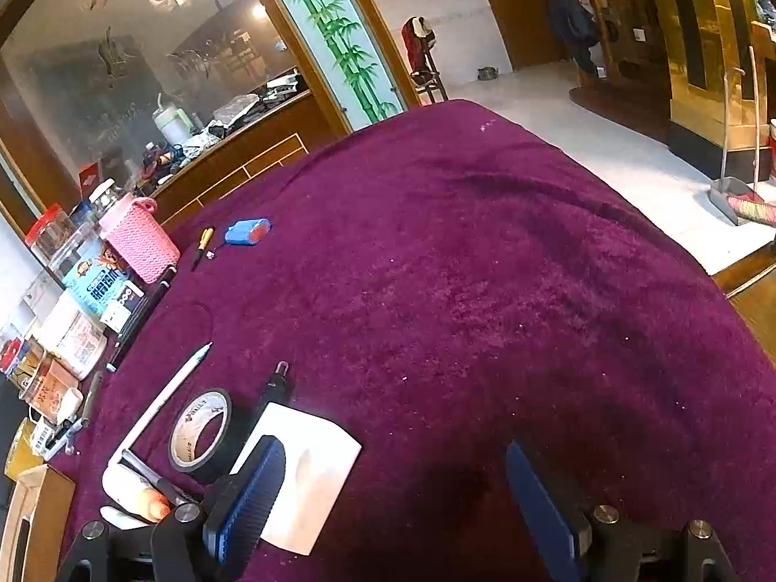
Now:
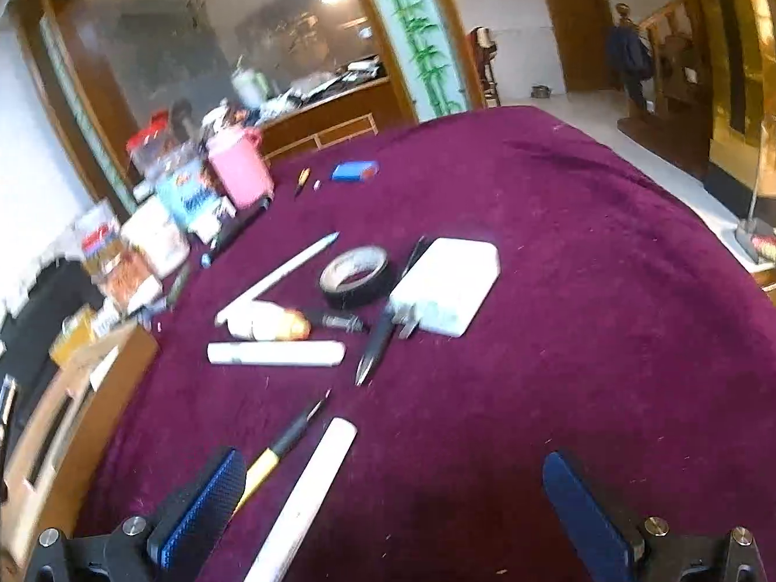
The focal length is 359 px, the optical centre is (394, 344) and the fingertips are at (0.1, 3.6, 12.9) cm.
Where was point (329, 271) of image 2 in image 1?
[180, 429]
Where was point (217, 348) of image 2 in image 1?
[106, 510]
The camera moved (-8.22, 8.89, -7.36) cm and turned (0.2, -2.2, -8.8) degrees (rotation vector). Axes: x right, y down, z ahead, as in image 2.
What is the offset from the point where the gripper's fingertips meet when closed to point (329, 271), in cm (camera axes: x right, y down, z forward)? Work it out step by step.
Match in image 1: (180, 429)
Lens distortion: too large to triangulate
Estimated depth: about 27.3 cm
Right of the camera: about -5.1 cm
Down from the camera: about -5.7 cm
From the fingertips = (right, down, depth) - fingertips = (-5.1, -5.7, 27.3) - (0.1, 3.6, 12.9) = (-5.2, -9.3, 14.4) cm
Between the fingers? no
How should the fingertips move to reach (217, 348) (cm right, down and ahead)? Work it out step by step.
Match in image 1: (106, 510)
Lens distortion: too large to triangulate
Estimated depth: about 26.2 cm
Right of the camera: about -14.1 cm
Down from the camera: about 0.4 cm
From the fingertips = (right, down, depth) - fingertips = (-14.1, 0.4, 26.2) - (0.1, 3.6, 12.9) = (-14.2, -3.2, 13.3) cm
Between the fingers? no
